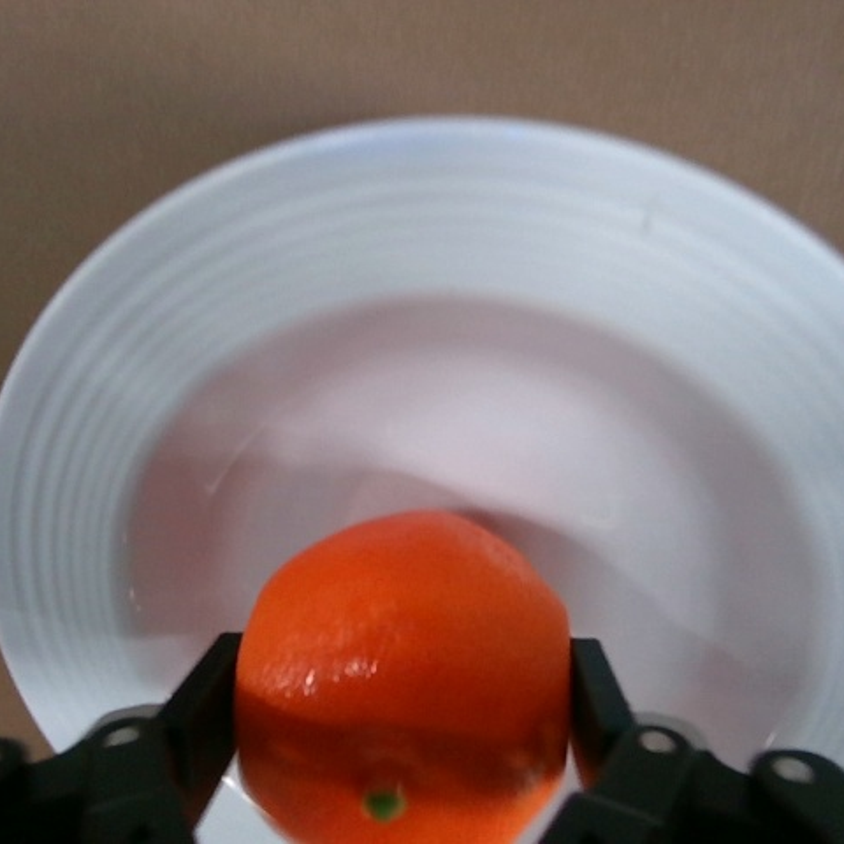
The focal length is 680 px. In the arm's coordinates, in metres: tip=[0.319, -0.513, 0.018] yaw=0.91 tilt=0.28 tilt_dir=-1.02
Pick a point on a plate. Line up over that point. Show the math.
Plate: pixel (500, 352)
Going straight down, the gripper lands at: (420, 636)
Gap right in the picture ≈ 0.021 m
Gap up in the picture ≈ 0.080 m
Picture right, in the arm's axes = (cos(yaw), sin(yaw)) = (cos(0.91), sin(0.91)) = (0.614, 0.790)
Picture up, in the arm's axes = (-sin(yaw), cos(yaw)) = (-0.790, 0.614)
Move = gap right * picture right + gap up * picture up = 0.021 * (0.614, 0.790) + 0.080 * (-0.790, 0.614) = (-0.050, 0.066) m
Target = tip + move = (0.319, -0.513) + (-0.050, 0.066) = (0.269, -0.447) m
Length of the move = sqrt((-0.050)^2 + 0.066^2) = 0.083 m
Lined up before the move (within 0.02 m)? 0.083 >= 0.02, so no
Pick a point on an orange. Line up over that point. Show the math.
Orange: pixel (403, 660)
Going straight down, the gripper lands at: (420, 636)
Gap right in the picture ≈ 0.006 m (measured parallel to the ground, though from here the point appears left of the landing spot)
Gap up in the picture ≈ 0.035 m (measured parallel to the ground, though from here the point appears below the landing spot)
Picture right, in the arm's axes = (cos(yaw), sin(yaw)) = (cos(0.91), sin(0.91)) = (0.614, 0.790)
Picture up, in the arm's axes = (-sin(yaw), cos(yaw)) = (-0.790, 0.614)
Move = gap right * picture right + gap up * picture up = 0.006 * (0.614, 0.790) + 0.035 * (-0.790, 0.614) = (-0.024, 0.026) m
Target = tip + move = (0.319, -0.513) + (-0.024, 0.026) = (0.295, -0.487) m
Length of the move = sqrt((-0.024)^2 + 0.026^2) = 0.035 m
Lined up before the move (within 0.02 m)? 0.035 >= 0.02, so no
